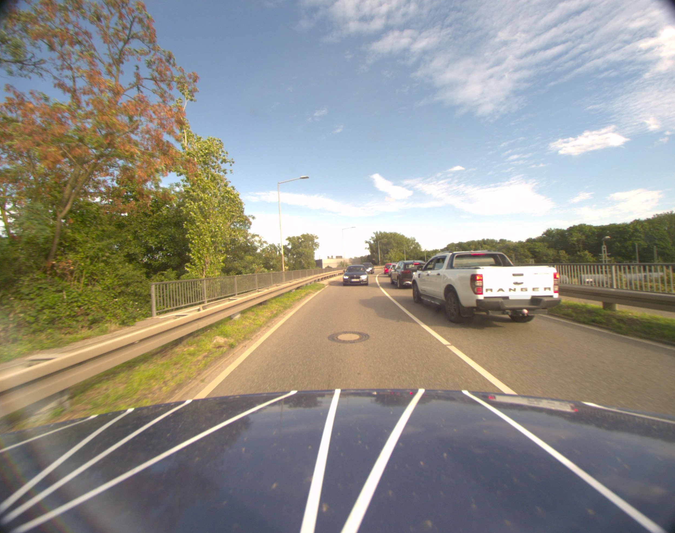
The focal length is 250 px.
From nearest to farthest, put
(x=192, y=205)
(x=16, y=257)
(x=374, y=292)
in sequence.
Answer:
(x=16, y=257) < (x=192, y=205) < (x=374, y=292)

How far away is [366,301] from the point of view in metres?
10.6

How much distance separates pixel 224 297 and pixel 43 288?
621 cm

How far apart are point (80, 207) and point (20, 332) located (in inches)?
143

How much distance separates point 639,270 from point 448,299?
626cm

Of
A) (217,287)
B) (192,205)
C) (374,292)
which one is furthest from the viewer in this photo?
(374,292)

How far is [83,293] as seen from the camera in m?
6.75

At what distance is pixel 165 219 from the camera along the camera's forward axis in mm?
13609

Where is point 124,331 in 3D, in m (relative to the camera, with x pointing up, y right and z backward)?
(-1.62, -5.30, -6.19)

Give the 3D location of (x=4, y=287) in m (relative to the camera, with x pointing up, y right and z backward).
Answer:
(-0.48, -7.49, -5.61)

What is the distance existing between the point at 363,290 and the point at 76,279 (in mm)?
11901

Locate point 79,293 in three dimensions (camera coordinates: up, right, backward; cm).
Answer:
(-74, -690, -666)

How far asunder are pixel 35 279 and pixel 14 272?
344mm

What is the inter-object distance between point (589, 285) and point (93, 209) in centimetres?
1707

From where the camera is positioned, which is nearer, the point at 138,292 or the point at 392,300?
the point at 138,292

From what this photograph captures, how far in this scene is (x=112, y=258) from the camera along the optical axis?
7.91m

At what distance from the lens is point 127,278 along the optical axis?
757 centimetres

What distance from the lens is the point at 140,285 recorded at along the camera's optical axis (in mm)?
8386

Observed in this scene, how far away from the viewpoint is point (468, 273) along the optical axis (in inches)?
258

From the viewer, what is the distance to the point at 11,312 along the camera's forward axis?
547 centimetres

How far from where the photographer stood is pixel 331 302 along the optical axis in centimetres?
1050

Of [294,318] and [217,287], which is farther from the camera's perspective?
[217,287]

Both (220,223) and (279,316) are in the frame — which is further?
(220,223)
